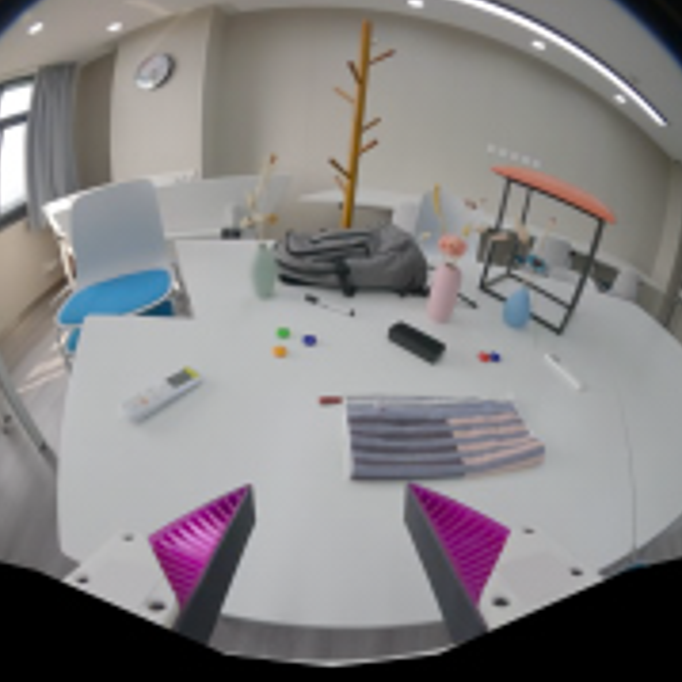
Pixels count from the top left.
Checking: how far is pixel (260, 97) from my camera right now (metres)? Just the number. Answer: 2.20
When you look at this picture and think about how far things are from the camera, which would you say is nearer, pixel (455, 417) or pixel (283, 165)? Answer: pixel (455, 417)
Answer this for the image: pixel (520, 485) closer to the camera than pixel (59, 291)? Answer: Yep
